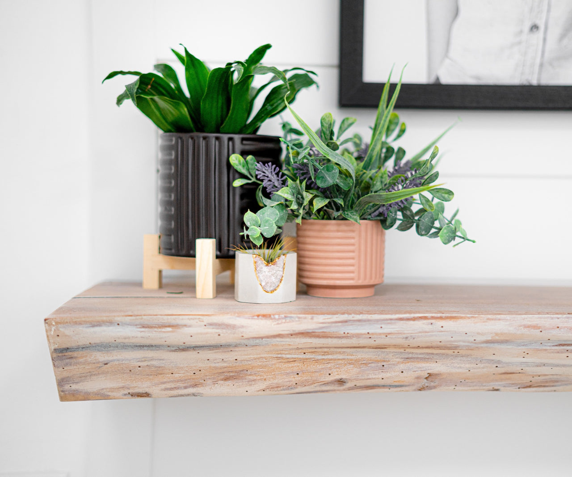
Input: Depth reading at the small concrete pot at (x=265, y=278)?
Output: 756 millimeters
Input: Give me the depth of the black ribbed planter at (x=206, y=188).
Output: 791 millimeters
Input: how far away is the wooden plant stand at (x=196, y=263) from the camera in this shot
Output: 781 millimeters
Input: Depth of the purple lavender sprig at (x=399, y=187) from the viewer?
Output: 794 millimeters
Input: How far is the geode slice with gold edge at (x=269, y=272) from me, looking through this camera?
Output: 755 millimeters
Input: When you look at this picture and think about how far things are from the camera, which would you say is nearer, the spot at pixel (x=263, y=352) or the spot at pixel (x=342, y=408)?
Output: the spot at pixel (x=263, y=352)
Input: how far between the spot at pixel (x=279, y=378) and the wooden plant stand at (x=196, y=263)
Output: 172 millimeters
